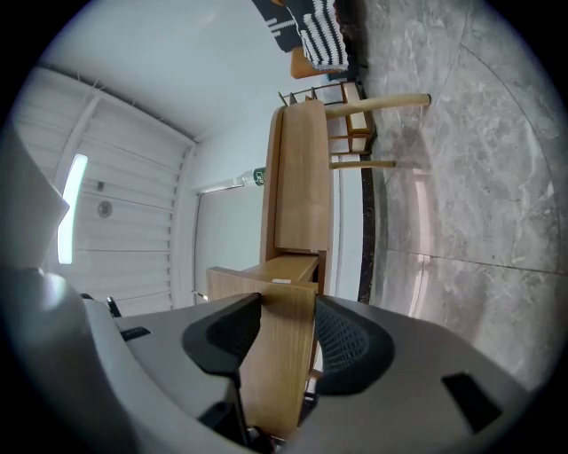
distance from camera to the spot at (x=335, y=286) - 109.7 centimeters
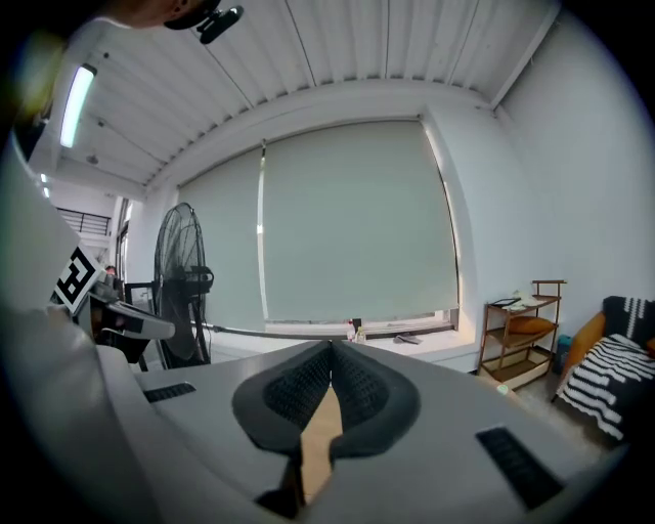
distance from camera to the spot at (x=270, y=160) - 154.2 centimeters
